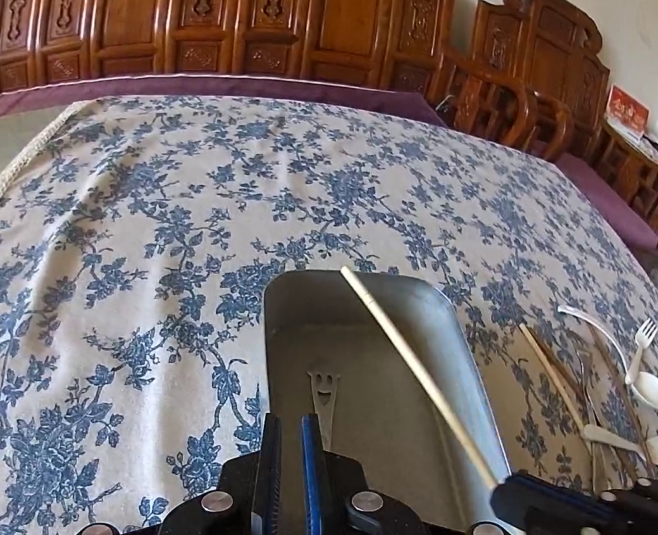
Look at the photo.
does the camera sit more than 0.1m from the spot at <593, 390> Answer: yep
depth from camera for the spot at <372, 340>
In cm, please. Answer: 27.3cm
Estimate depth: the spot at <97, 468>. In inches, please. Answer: 6.5in
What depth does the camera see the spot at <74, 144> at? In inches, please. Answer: 16.5in
